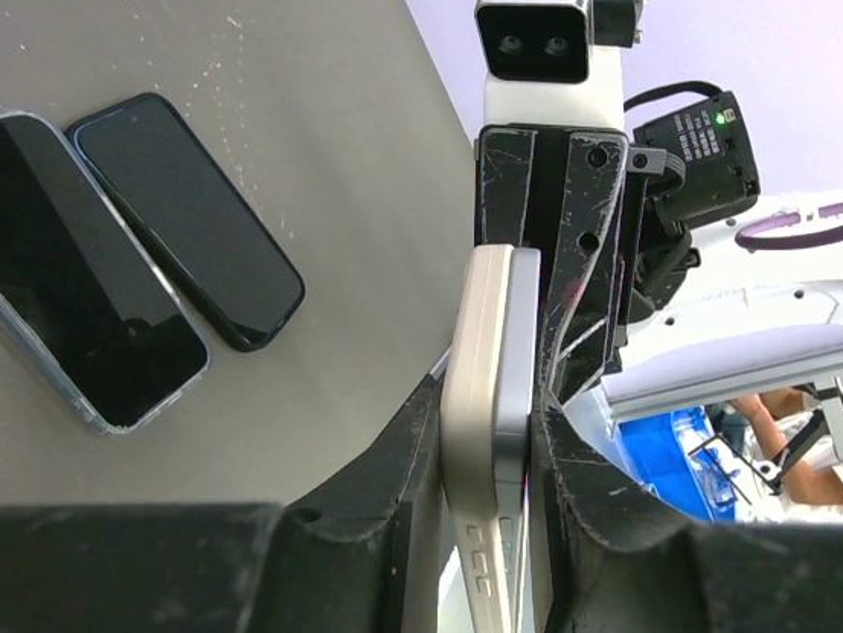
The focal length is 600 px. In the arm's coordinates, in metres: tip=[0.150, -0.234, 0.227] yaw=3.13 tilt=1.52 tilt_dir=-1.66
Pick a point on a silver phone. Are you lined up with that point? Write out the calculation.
Silver phone: at (485, 401)
Going straight down, the gripper lands at: (55, 531)
Offset right in the image: about -0.020 m (measured parallel to the ground, though from here the point appears right of the landing spot)
Offset up in the image: about -0.011 m (measured parallel to the ground, though from here the point appears above the landing spot)
Image right, in the arm's axes = (cos(yaw), sin(yaw)) = (cos(3.13), sin(3.13)) = (-1.000, 0.012)
Image up, in the arm's axes = (-sin(yaw), cos(yaw)) = (-0.012, -1.000)
Move = offset right * image right + offset up * image up = -0.020 * (-1.000, 0.012) + (-0.011) * (-0.012, -1.000) = (0.020, 0.011) m
Target = tip + move = (0.150, -0.234) + (0.020, 0.011) = (0.170, -0.223) m
Distance to move = sqrt(0.020^2 + 0.011^2) = 0.023 m
Lined up (within 0.02 m)? 0.023 >= 0.02, so no
